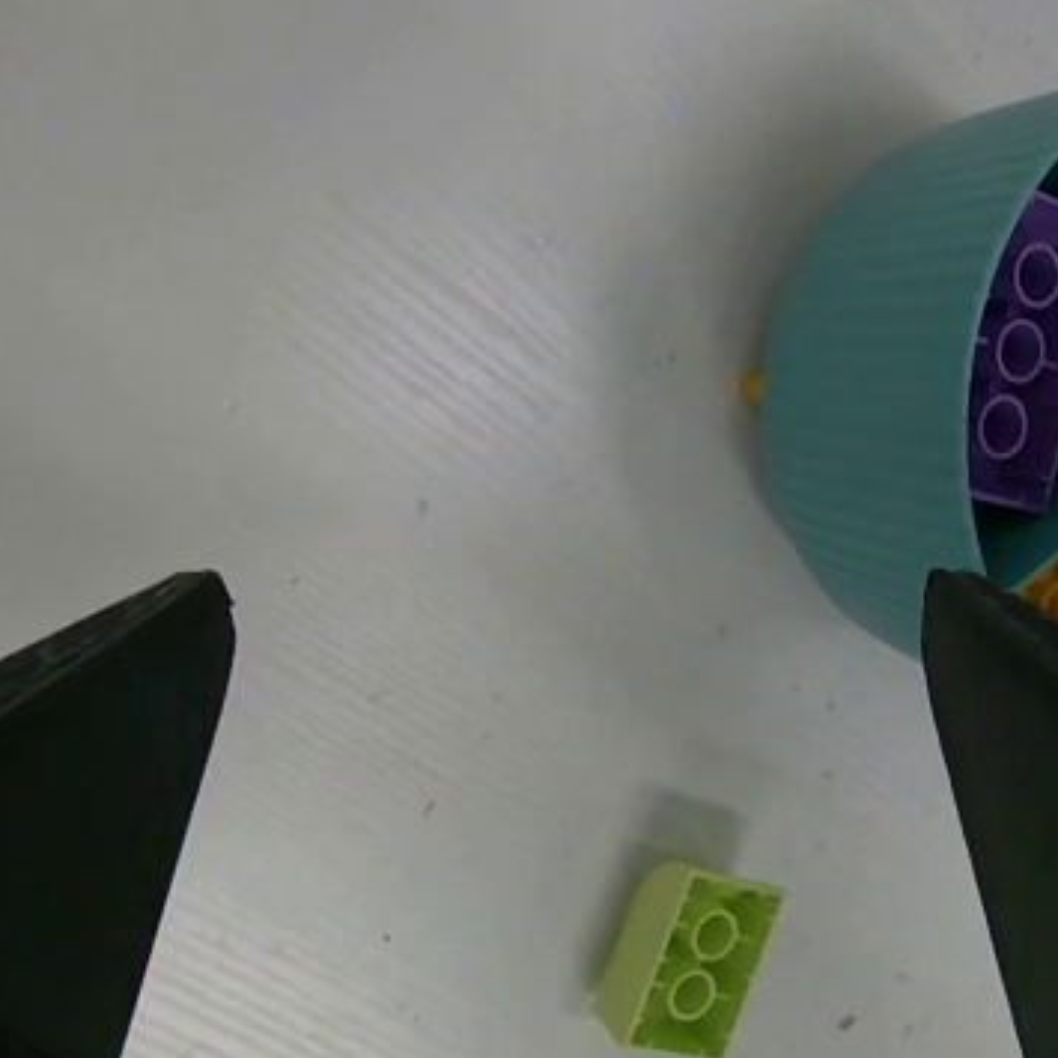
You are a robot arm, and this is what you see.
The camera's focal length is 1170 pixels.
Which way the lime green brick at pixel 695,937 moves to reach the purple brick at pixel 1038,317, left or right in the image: right.
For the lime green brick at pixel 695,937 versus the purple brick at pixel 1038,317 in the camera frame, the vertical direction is down.
